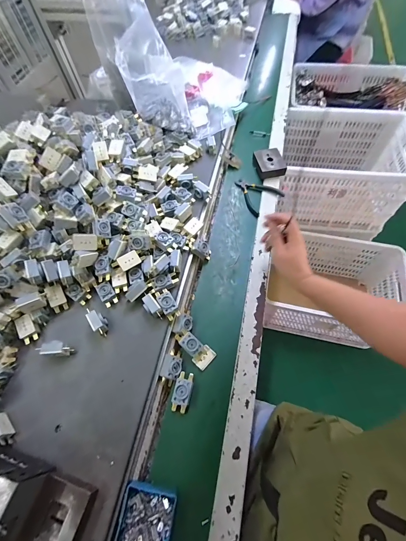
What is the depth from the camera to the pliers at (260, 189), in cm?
62.5
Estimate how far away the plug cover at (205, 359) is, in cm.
45.0
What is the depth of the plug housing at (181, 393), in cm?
41.9
